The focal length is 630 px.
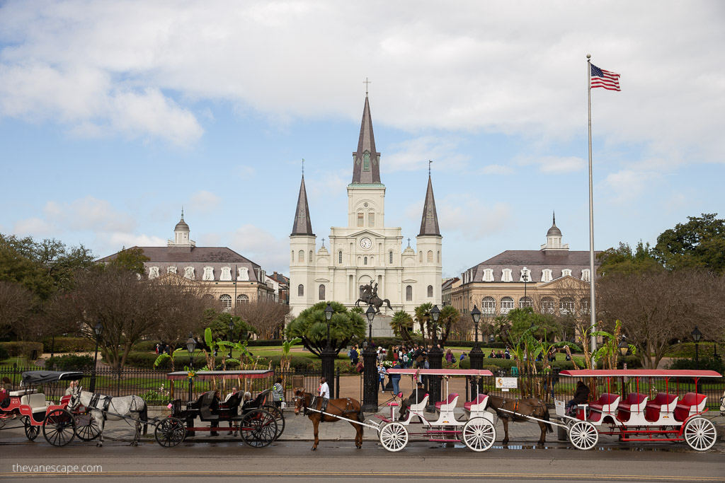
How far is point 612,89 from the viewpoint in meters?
24.4

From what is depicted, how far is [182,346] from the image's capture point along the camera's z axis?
4894 cm

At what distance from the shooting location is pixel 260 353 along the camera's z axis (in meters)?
46.0

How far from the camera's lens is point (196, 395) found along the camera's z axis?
22.0 m

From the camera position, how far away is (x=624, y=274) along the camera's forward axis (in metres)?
53.2

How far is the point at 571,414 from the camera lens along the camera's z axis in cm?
1480

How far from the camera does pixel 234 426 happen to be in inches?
595

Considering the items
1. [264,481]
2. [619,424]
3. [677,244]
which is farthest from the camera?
[677,244]

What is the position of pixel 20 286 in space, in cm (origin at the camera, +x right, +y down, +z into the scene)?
(-2507, 327, 4616)

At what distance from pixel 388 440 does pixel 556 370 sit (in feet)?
27.1

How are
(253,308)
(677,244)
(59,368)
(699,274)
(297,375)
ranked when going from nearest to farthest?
(297,375)
(59,368)
(699,274)
(677,244)
(253,308)

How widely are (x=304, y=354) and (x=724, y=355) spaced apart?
2546cm

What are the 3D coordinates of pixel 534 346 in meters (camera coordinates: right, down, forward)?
(6.38, 3.90, 23.27)

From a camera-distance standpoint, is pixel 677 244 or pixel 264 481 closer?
pixel 264 481

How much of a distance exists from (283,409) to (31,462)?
876 cm

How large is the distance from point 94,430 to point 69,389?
1.22 metres

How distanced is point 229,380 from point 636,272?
38189mm

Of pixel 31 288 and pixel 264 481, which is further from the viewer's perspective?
pixel 31 288

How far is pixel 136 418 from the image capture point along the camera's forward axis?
1608 cm

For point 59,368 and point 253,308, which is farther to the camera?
point 253,308

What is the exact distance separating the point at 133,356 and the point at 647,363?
29151 mm

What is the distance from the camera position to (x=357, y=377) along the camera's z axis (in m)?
32.7

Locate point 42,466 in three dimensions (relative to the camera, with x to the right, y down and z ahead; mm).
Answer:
(-6167, 4344, 12133)
